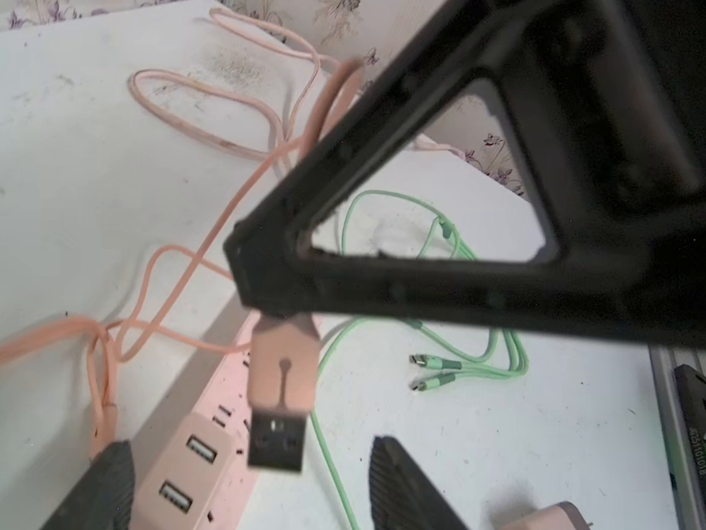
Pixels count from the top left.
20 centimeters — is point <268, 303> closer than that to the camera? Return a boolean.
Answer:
True
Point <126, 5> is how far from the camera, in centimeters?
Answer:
52.3 centimeters.
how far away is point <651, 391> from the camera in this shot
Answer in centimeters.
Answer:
48.0 centimeters.
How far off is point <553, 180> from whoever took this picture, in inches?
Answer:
3.0 inches.
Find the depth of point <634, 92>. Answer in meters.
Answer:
0.066 meters.
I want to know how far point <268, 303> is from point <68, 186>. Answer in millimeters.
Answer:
286 millimeters.
